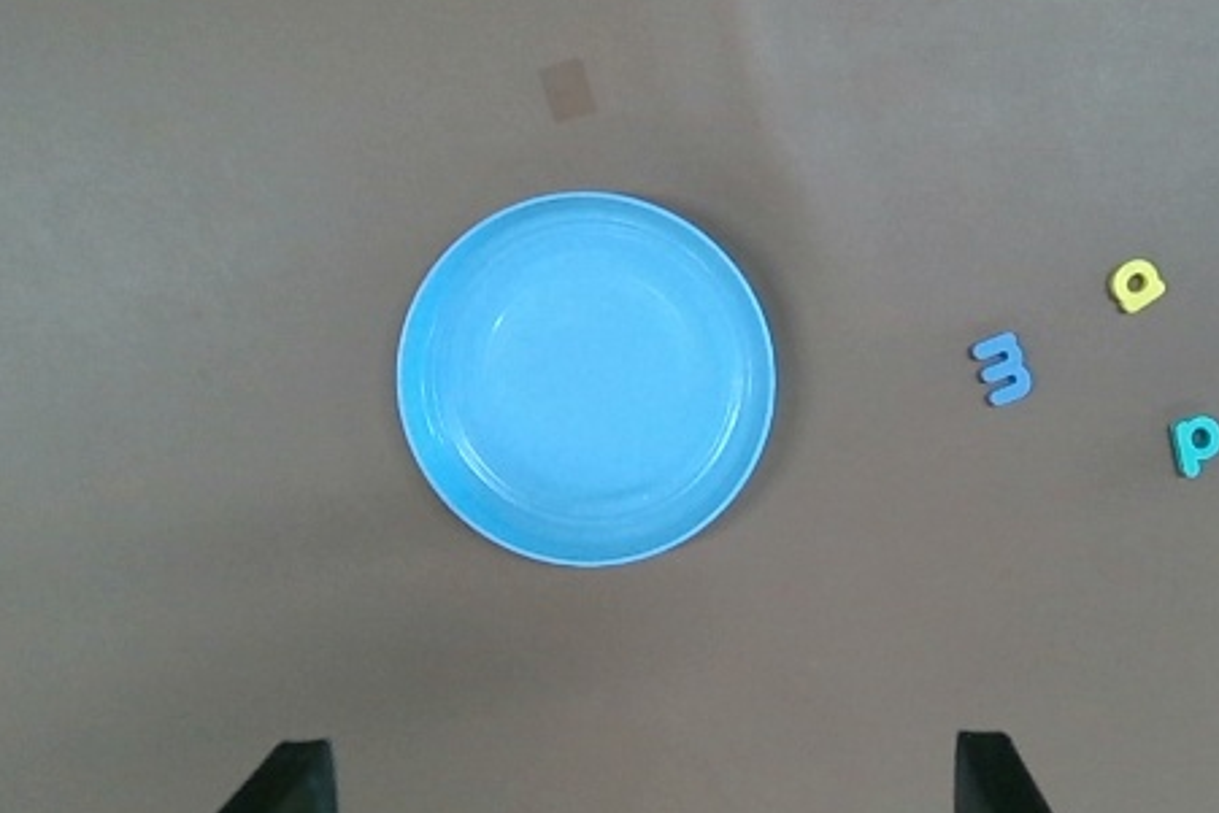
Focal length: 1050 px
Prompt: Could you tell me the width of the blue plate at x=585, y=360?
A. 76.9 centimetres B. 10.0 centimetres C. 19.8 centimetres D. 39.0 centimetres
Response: C

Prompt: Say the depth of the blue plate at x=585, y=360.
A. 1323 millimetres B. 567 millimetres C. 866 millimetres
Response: B

